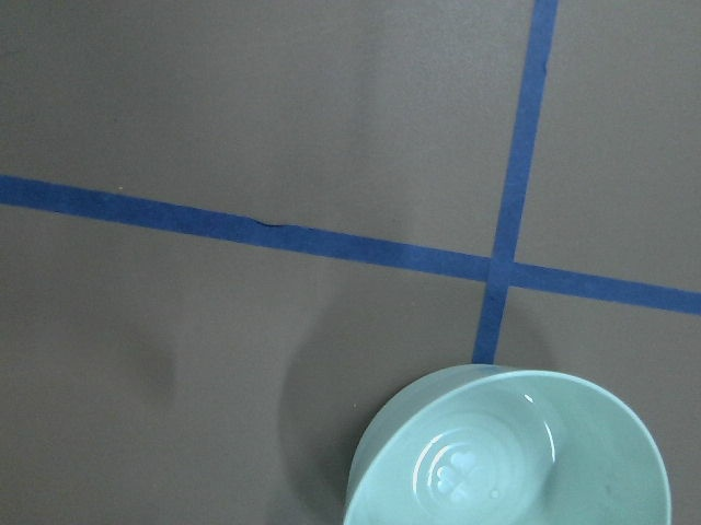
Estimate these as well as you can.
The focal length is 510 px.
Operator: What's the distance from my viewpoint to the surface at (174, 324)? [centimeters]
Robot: Roughly 19.1 cm
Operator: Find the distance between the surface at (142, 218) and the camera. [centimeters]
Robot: Roughly 18.5 cm
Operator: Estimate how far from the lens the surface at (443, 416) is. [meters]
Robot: Roughly 0.207 m
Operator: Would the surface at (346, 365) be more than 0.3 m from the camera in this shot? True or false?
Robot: False
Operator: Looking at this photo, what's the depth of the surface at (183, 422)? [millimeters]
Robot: Roughly 195 mm
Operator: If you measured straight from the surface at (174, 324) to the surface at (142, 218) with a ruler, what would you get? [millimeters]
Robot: Roughly 41 mm
